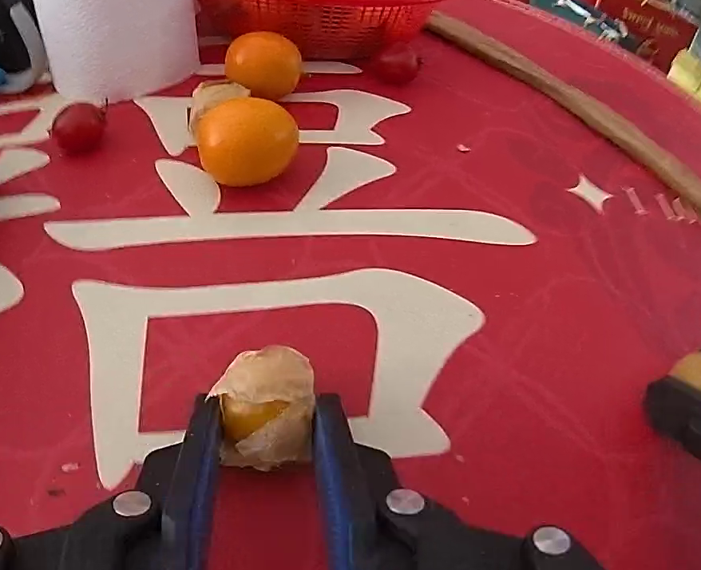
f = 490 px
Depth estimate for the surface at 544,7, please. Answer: 1106 mm.
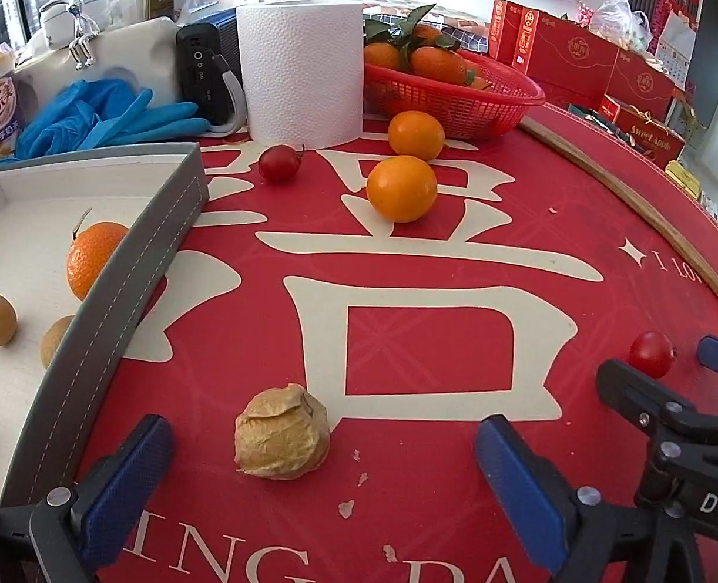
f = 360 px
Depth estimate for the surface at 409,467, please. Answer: 106 mm.
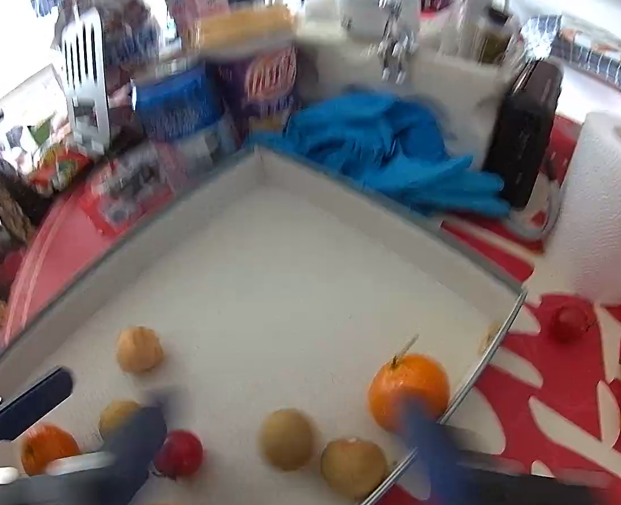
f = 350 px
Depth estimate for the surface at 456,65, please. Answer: 189 mm.
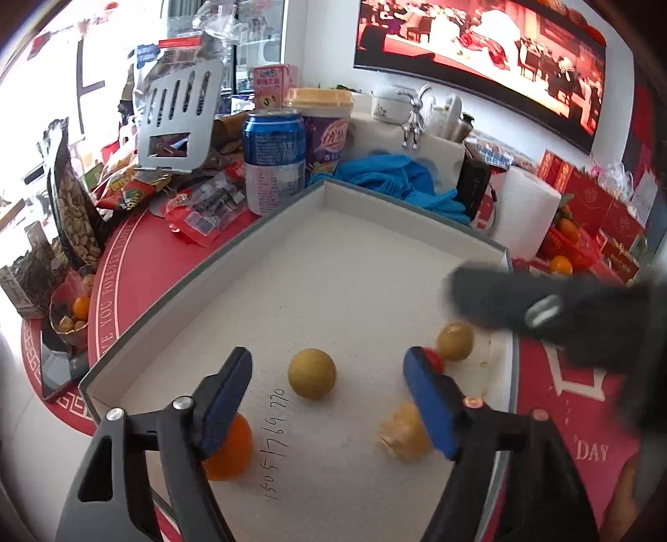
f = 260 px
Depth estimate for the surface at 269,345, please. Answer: 156 mm.
